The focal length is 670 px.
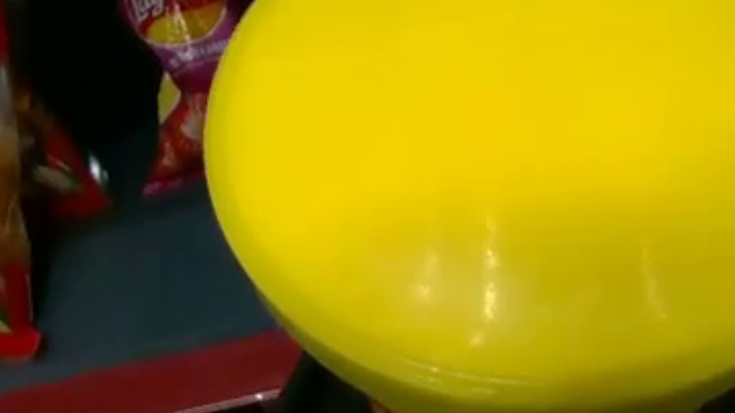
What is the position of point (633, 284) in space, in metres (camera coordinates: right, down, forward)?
(0.023, 0.007, 0.054)

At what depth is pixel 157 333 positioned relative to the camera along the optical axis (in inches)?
16.14

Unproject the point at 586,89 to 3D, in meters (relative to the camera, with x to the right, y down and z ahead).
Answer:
(0.021, -0.011, 0.062)

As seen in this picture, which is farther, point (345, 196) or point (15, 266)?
point (15, 266)

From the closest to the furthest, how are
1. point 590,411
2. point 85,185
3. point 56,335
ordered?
point 590,411, point 56,335, point 85,185

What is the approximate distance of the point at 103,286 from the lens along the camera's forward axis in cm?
46.5

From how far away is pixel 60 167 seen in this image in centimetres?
55.2

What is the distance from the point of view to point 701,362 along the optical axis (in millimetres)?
52

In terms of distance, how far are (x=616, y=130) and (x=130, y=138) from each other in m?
0.60

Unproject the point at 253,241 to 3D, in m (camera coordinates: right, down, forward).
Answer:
(-0.010, 0.004, 0.064)

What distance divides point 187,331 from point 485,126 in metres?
0.37

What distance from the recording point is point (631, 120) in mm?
60

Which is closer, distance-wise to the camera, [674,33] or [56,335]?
[674,33]

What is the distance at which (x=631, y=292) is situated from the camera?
0.176 ft

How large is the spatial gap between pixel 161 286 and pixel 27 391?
9.4 centimetres

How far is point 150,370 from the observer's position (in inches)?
15.59

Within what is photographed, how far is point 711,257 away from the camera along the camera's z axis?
54 millimetres

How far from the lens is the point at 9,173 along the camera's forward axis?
0.50 m

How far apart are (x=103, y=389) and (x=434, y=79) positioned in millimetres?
390

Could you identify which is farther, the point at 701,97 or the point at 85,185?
the point at 85,185

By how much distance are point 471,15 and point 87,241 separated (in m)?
0.50

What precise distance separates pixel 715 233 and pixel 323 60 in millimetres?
41

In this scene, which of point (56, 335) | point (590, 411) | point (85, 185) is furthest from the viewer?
point (85, 185)
